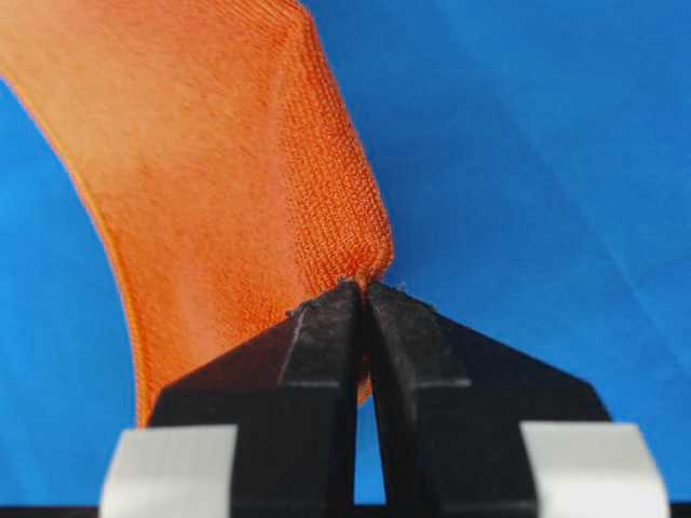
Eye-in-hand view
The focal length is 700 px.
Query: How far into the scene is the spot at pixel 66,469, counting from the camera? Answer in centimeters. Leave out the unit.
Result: 28.4
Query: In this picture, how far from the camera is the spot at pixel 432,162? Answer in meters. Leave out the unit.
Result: 0.310
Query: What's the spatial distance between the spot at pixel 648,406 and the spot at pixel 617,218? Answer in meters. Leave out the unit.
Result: 0.080
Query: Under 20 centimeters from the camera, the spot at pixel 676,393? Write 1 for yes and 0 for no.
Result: 0
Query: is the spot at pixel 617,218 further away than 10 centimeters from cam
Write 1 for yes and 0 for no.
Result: 1
